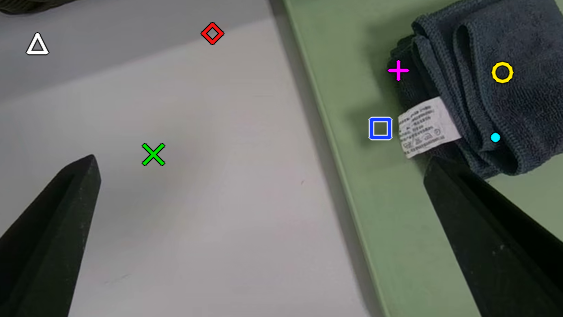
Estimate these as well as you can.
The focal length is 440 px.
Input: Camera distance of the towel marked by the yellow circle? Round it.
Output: 25 centimetres or so.
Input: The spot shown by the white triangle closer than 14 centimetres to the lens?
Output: No
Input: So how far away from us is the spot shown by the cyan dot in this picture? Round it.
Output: Looks like 25 centimetres.
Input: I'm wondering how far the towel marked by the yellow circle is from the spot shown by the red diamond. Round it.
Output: Around 17 centimetres.
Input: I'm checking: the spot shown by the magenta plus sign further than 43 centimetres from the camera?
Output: No
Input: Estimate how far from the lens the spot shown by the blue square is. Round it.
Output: Its depth is about 28 centimetres.
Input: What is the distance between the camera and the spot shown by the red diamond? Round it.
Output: Close to 28 centimetres.
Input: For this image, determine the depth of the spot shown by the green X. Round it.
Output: It's about 27 centimetres away.
